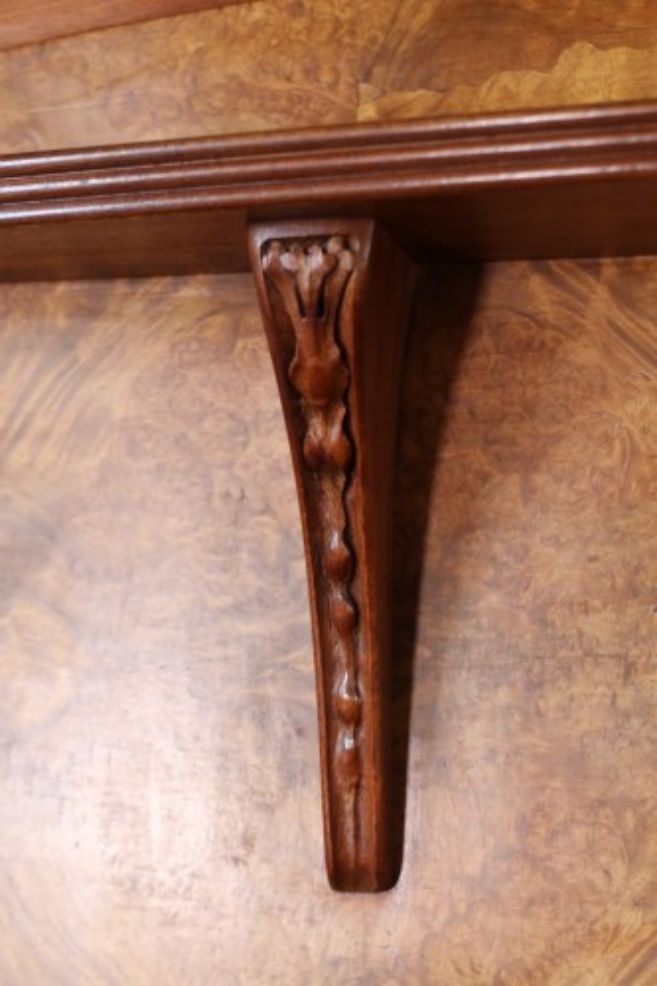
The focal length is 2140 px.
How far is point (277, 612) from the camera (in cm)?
67.0
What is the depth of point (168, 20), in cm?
65.0
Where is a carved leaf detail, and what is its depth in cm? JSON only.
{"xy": [328, 468], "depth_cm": 61.1}
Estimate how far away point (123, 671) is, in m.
0.68
